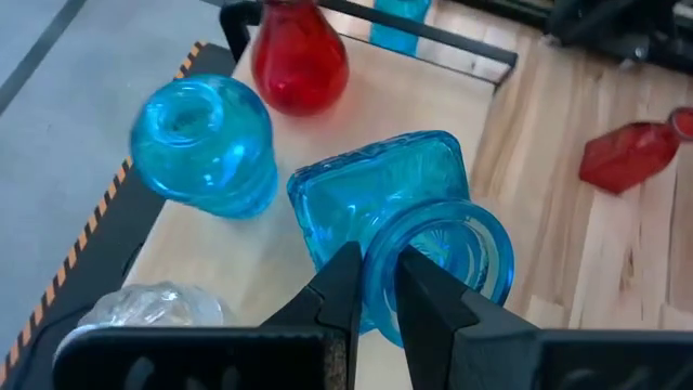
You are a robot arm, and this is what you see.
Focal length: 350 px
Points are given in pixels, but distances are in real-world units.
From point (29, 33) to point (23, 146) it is 518 millimeters.
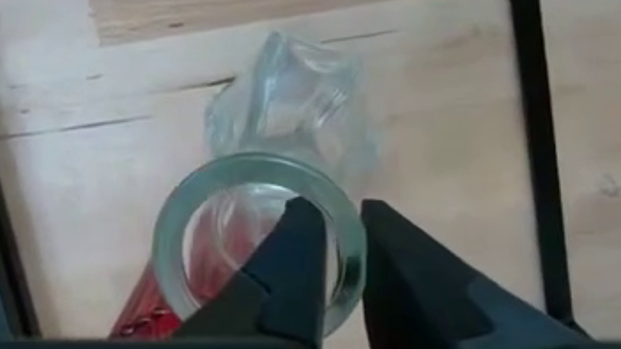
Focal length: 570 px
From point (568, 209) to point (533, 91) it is 52 millimeters.
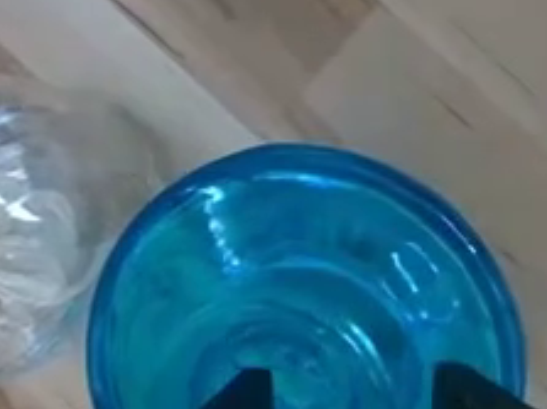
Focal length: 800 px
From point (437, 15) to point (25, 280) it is 111 millimeters.
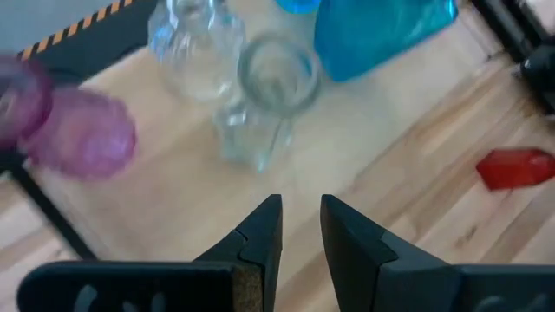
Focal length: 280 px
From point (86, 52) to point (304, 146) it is 1265 millimeters.
